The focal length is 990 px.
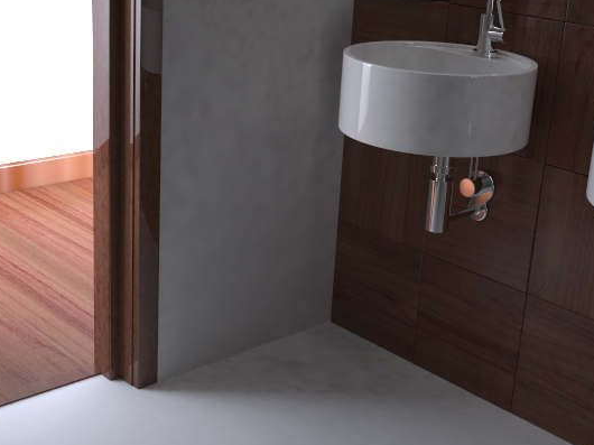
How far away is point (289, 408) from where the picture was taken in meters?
2.41

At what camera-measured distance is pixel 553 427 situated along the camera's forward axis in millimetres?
2370

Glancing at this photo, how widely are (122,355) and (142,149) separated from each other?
0.55 metres

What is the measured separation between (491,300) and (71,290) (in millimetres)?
1272

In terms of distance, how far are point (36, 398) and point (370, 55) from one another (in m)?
1.14

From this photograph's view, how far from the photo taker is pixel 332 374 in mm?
2588

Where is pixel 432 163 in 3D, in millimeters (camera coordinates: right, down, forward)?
(307, -135, 2266)

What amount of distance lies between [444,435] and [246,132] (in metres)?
0.87

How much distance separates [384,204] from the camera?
8.65ft

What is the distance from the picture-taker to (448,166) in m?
2.24

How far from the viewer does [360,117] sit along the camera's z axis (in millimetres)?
2066

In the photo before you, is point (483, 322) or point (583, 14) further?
point (483, 322)

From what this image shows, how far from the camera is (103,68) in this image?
2243 mm

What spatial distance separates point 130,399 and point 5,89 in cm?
174

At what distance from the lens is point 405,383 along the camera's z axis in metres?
2.57

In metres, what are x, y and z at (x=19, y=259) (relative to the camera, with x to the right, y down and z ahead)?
(-0.89, 0.12, 3.18)

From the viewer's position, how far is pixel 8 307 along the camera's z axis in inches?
112

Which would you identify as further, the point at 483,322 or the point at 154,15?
the point at 483,322

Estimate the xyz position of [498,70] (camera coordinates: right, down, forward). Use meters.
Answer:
(0.44, -0.34, 2.19)

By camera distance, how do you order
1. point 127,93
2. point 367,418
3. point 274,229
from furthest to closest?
1. point 274,229
2. point 367,418
3. point 127,93

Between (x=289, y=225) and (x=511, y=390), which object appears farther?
(x=289, y=225)

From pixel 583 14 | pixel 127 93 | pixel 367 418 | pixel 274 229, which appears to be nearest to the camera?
pixel 583 14

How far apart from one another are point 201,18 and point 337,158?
2.07 feet
